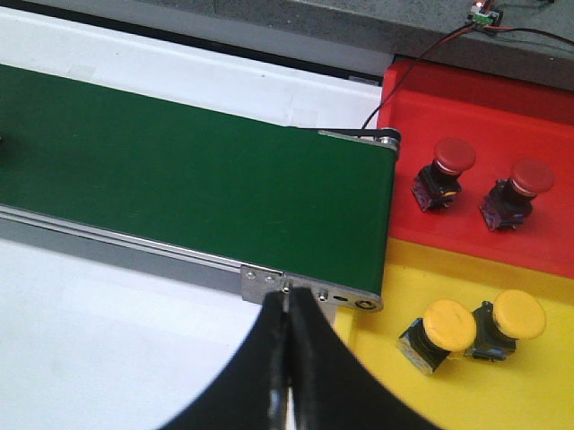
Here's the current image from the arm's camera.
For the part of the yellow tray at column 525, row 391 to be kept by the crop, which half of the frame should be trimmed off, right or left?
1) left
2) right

1)

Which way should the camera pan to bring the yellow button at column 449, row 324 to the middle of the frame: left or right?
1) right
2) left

1)

